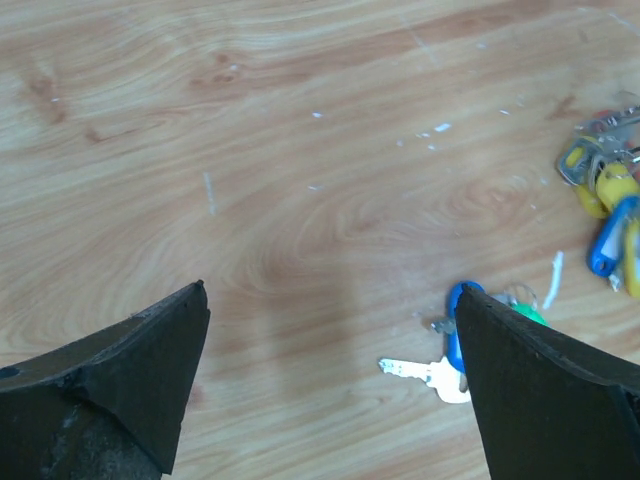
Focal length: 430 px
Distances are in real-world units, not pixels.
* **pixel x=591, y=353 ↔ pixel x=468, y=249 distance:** 14.8 cm
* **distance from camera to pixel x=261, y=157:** 23.1 cm
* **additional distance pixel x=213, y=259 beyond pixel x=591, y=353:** 13.5 cm
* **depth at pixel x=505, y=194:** 24.0 cm
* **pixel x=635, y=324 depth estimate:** 24.0 cm
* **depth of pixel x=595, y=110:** 24.7 cm
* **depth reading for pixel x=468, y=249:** 23.6 cm
